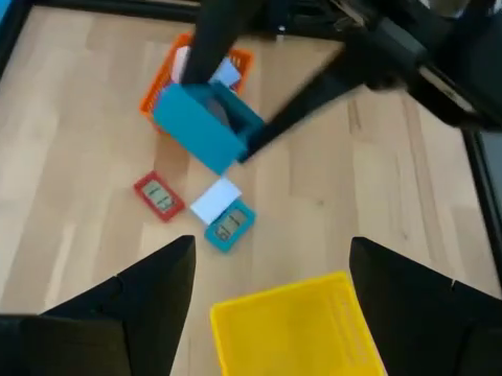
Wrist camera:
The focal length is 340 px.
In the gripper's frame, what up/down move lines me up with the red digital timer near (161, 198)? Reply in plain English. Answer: Go 100 mm down.
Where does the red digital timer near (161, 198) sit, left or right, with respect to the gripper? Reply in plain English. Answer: left
